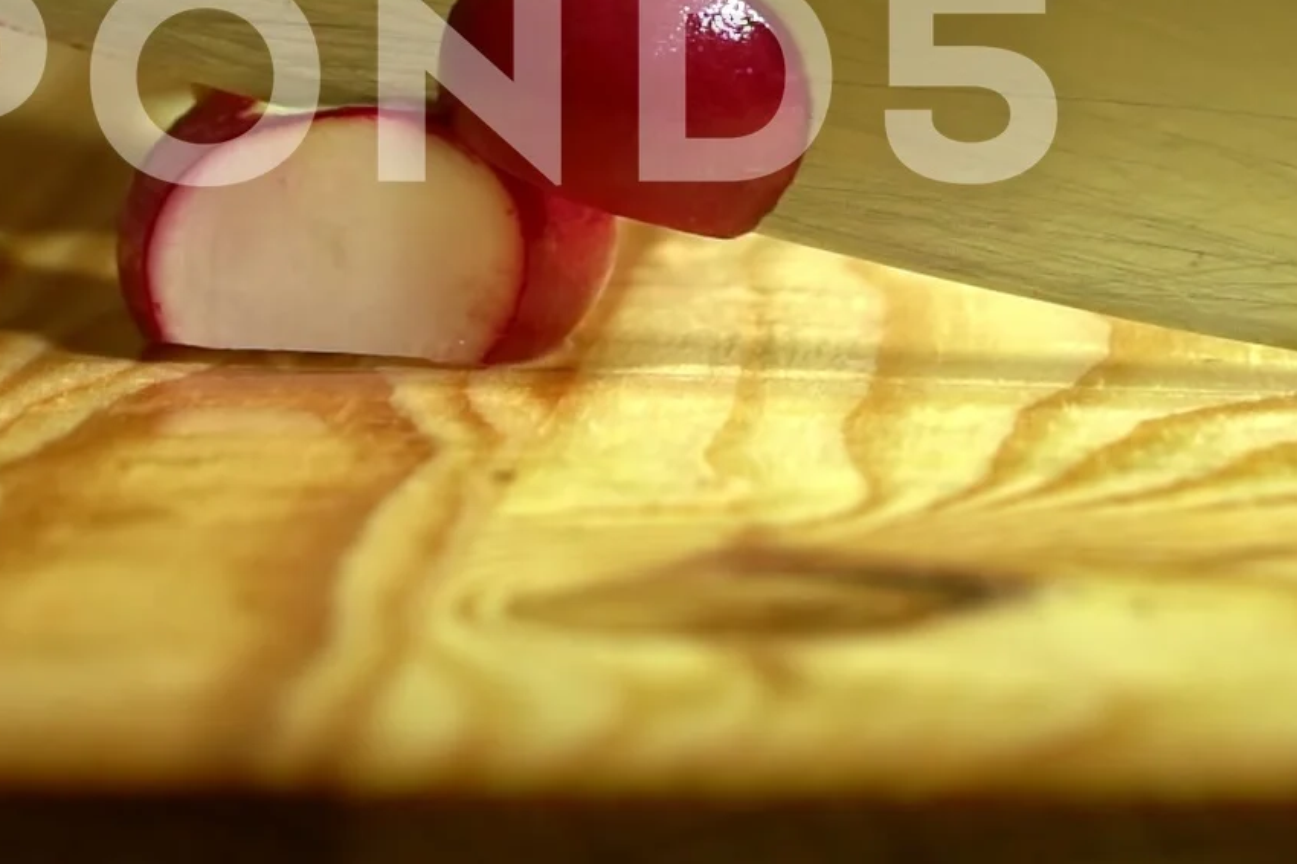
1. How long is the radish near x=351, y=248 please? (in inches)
Approximately 1.0 in.
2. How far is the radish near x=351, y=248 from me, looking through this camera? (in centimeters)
Approximately 17.5 cm.
